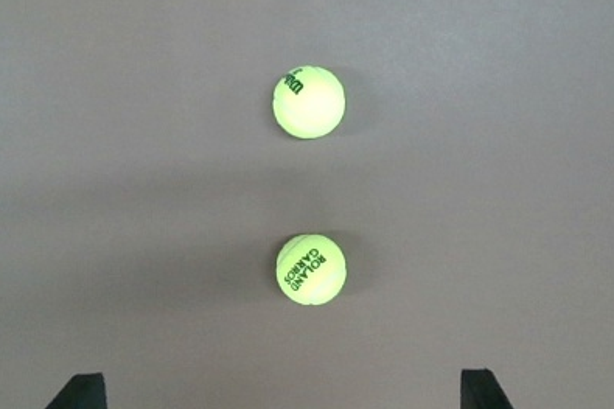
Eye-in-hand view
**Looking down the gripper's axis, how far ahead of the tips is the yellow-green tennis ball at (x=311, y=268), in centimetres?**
~38.8 centimetres

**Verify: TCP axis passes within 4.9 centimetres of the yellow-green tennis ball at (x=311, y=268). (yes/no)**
No

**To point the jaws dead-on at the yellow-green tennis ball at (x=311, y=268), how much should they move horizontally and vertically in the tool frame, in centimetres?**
Right 0.3 centimetres, then down 8.4 centimetres

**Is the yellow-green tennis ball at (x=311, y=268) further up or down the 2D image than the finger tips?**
Up

